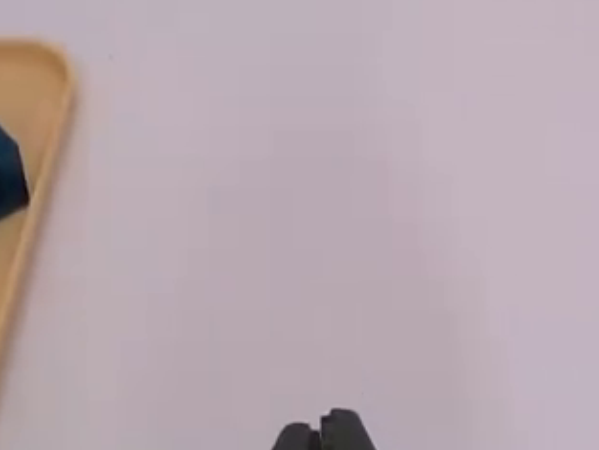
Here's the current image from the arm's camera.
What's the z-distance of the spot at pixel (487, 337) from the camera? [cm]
25.5 cm.
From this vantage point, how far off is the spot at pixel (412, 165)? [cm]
30.7 cm.
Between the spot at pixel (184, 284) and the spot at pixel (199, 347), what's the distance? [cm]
2.7 cm.
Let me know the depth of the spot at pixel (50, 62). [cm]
34.7 cm.
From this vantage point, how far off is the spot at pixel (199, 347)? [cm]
25.4 cm.
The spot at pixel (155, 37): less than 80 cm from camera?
Yes.
